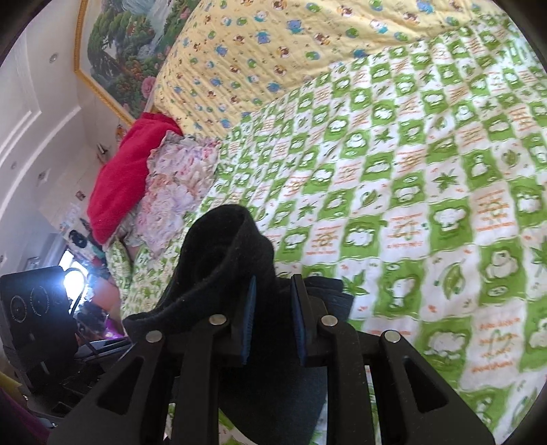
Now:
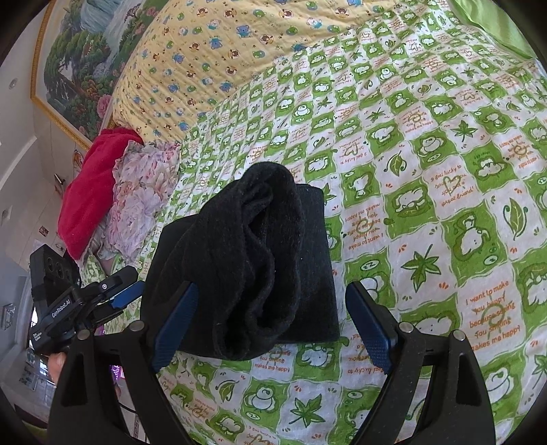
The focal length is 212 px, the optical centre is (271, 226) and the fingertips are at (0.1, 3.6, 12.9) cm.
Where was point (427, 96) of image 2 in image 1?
[515, 173]
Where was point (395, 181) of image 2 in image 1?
[442, 306]
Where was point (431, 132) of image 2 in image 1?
[508, 241]
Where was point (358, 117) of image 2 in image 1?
[423, 175]
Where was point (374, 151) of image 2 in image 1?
[432, 244]
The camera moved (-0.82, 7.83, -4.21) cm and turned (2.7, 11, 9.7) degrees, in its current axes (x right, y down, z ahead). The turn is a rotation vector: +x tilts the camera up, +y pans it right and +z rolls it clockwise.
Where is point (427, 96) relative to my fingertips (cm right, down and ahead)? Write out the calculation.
Same point in image 1: (515, 173)
Lens distortion: too large to triangulate
Depth by eye ≈ 15.6 cm
Right of the camera ≈ 18.0 cm
Down from the camera ≈ -14.9 cm
From the fingertips = (right, down, depth) - fingertips = (18.0, -14.9, 15.6) - (0.1, 3.6, 12.9) = (17.9, -18.5, 2.7) cm
Would closing now pinch that exact spot? no
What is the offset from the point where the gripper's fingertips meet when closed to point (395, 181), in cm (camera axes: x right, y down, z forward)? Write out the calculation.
Same point in image 1: (442, 306)
Lens distortion: too large to triangulate
Depth by eye ≈ 15.6 cm
Right of the camera ≈ 10.7 cm
Down from the camera ≈ -3.9 cm
From the fingertips = (right, down, depth) - fingertips = (10.7, -3.9, 15.6) - (0.1, 3.6, 12.9) = (10.6, -7.5, 2.7) cm
Would closing now pinch that exact spot? no
